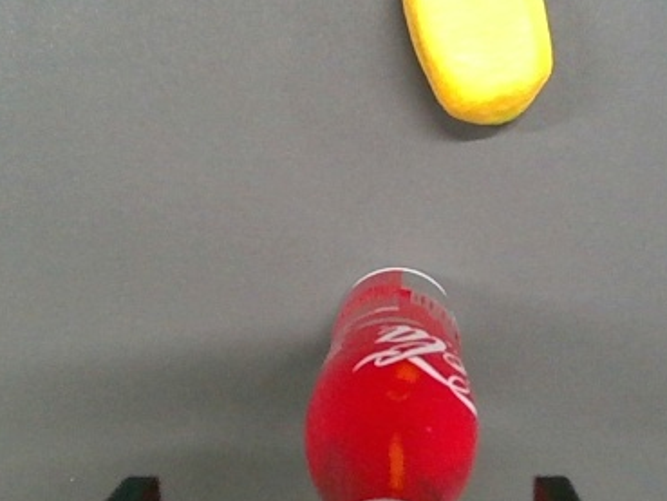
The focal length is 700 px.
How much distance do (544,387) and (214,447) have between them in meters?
0.157

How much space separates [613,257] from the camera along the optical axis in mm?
300

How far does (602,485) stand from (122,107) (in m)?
0.279

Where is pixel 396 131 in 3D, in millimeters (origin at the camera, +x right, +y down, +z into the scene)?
(27, -51, 296)

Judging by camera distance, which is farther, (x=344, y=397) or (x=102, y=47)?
(x=102, y=47)

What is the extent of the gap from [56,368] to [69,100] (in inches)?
4.80

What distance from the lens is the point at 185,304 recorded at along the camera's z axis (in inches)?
12.54

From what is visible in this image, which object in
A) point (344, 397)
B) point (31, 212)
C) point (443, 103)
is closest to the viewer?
point (344, 397)

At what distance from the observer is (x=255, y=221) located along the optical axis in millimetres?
308

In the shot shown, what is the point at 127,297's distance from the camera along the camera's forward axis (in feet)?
1.049

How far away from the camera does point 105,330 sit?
32.4 centimetres

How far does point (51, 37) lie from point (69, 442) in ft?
0.604

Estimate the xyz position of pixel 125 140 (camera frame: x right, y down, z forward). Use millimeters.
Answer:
(-89, -47, 305)

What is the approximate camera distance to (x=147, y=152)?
0.306 m

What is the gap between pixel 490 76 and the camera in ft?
0.825

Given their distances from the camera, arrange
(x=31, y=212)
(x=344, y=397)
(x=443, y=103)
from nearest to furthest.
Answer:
(x=344, y=397) → (x=443, y=103) → (x=31, y=212)

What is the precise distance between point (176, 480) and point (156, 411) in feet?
0.118

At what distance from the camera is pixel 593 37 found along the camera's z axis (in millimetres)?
282

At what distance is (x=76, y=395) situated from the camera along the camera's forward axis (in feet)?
1.088

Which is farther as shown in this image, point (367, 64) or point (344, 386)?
point (367, 64)

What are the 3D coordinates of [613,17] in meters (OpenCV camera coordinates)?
(0.115, -0.096, 0.279)

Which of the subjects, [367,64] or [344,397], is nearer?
[344,397]
